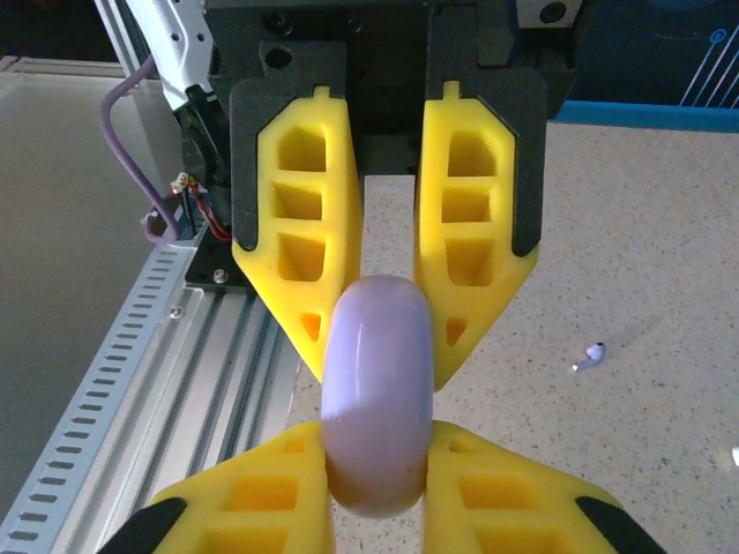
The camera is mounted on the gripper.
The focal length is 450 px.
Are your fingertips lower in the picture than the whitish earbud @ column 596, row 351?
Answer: Yes
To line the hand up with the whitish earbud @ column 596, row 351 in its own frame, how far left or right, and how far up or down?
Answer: 18.3 cm to the right, 14.3 cm down
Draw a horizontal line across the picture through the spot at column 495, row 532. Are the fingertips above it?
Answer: Yes
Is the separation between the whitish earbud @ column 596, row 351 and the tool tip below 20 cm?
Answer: No
